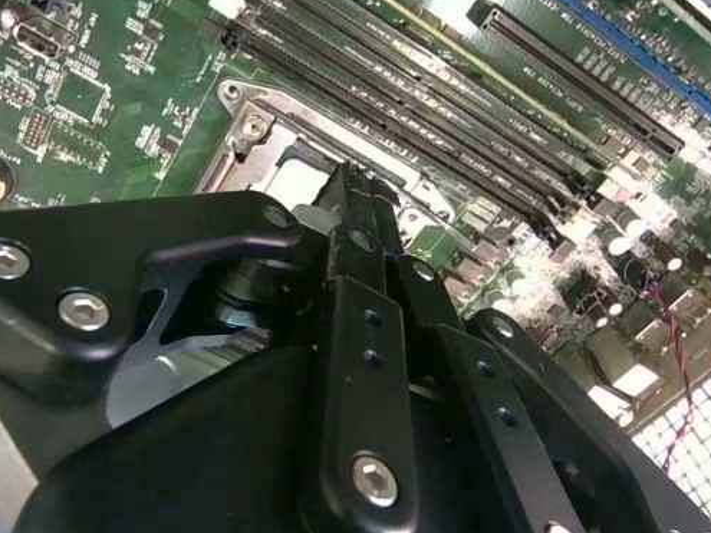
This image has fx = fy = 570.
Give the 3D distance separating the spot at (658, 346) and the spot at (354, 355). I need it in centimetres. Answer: 21
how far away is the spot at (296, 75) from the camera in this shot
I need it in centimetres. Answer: 19
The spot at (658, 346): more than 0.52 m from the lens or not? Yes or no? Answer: no
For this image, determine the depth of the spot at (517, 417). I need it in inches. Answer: 3
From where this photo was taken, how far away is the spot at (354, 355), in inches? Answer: 3
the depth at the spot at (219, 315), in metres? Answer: 0.10
